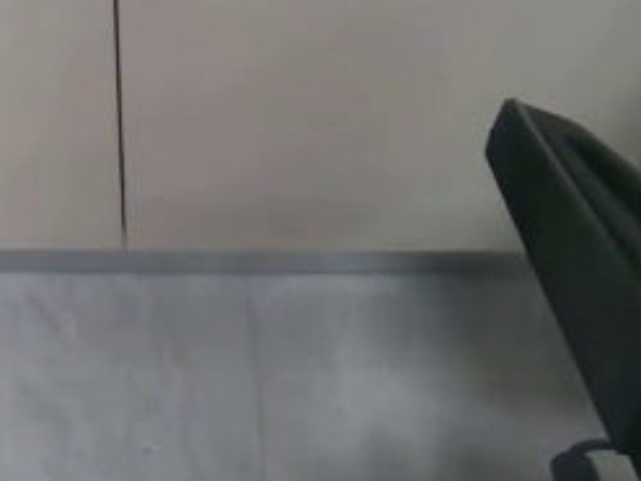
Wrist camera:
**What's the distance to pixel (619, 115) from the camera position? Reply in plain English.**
It's roughly 66.6 centimeters from the lens.

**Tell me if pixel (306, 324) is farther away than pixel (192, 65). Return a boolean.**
True

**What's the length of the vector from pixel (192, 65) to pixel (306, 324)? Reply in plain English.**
Somewhere around 34.0 centimeters.

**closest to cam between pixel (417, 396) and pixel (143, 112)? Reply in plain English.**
Pixel (143, 112) is the nearer one.

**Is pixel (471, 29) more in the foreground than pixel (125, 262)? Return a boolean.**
True

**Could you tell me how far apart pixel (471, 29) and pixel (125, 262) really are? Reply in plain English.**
About 41.5 centimeters apart.

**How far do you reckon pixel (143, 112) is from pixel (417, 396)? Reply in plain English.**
Somewhere around 37.8 centimeters.

